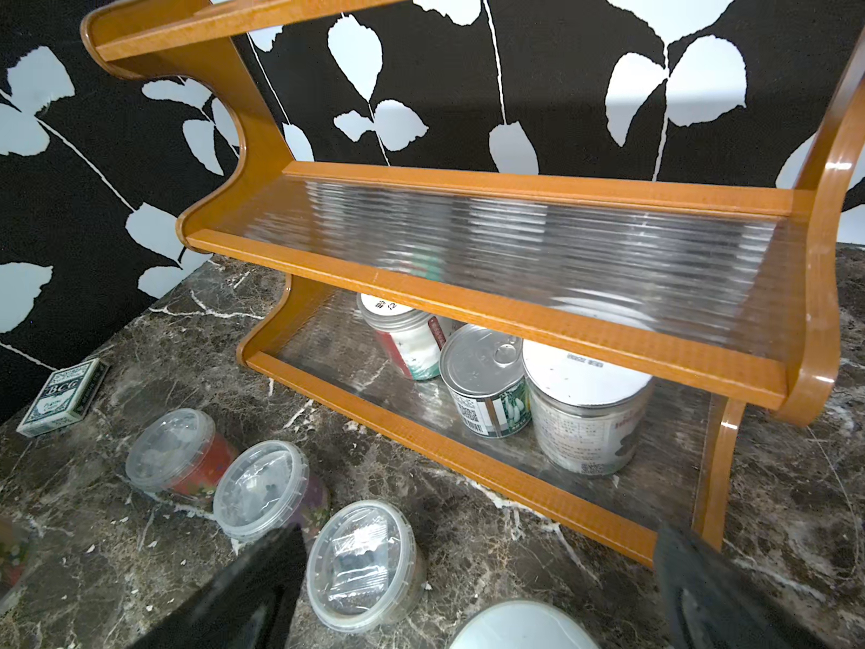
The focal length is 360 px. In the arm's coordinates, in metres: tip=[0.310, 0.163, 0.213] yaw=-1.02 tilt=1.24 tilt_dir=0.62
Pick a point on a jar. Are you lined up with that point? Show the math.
Jar: pixel (516, 626)
Going straight down, the gripper lands at: (520, 614)
Error right in the picture ≈ -0.001 m
Error up in the picture ≈ -0.004 m
Picture right, in the arm's axes = (cos(yaw), sin(yaw)) = (cos(-1.02), sin(-1.02)) = (0.523, -0.852)
Picture up, in the arm's axes = (-sin(yaw), cos(yaw)) = (0.852, 0.523)
Move = error right * picture right + error up * picture up = -0.001 * (0.523, -0.852) + (-0.004) * (0.852, 0.523) = (-0.004, -0.001) m
Goal = tip + move = (0.310, 0.163) + (-0.004, -0.001) = (0.306, 0.162) m
Length of the move = sqrt((-0.004)^2 + (-0.001)^2) = 0.004 m
Lined up (within 0.02 m)? 0.004 < 0.02, so yes
